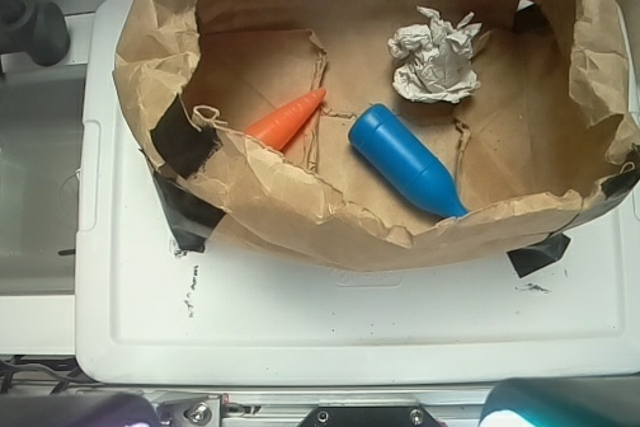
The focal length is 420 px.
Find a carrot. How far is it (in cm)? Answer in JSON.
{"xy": [285, 121], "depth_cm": 28.1}
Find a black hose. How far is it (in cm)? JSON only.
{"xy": [4, 13], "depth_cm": 27.8}
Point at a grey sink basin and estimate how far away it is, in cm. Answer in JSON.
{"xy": [1, 195], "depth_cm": 34.4}
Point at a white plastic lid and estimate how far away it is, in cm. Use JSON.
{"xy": [356, 322], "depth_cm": 28.7}
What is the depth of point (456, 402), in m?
0.28
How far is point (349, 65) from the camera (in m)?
0.30
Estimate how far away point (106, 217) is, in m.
0.30
